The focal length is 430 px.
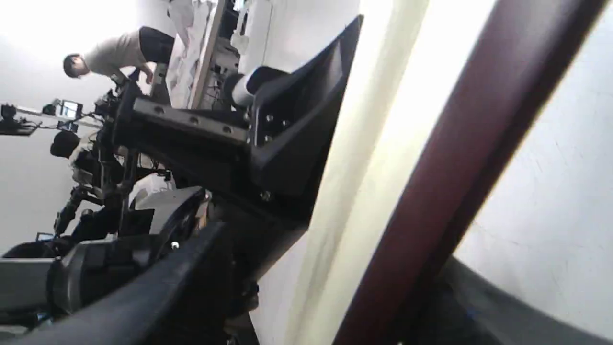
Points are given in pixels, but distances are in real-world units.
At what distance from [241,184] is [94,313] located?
0.149 metres

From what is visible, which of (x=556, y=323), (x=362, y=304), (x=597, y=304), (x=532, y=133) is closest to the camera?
(x=556, y=323)

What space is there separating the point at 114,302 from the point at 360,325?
4.9cm

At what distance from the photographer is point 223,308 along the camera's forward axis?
112mm

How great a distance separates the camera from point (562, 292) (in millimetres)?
228

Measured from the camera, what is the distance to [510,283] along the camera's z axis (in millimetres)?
257

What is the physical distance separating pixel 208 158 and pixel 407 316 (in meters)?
0.149

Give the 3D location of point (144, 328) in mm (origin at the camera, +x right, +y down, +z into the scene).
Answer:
(-25, 25, 65)

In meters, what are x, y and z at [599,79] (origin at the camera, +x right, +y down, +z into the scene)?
(0.159, -0.044, 0.239)

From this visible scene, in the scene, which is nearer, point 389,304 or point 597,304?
point 389,304

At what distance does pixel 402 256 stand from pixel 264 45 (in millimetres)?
792

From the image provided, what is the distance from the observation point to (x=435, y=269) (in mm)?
82

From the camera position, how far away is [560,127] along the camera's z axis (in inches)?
9.93

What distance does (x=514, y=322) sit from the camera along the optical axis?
0.224 ft

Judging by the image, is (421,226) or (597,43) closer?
(421,226)

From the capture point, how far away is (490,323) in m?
0.068

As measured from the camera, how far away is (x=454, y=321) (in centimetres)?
7.5

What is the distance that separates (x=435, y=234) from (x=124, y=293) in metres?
0.057

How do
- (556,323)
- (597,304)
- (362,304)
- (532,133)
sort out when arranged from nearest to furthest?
(556,323) → (362,304) → (597,304) → (532,133)

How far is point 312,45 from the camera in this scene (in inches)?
24.54

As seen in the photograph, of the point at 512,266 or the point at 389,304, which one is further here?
the point at 512,266

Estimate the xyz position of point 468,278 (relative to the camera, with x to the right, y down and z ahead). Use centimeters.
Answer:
(3.2, 2.4, 8.7)
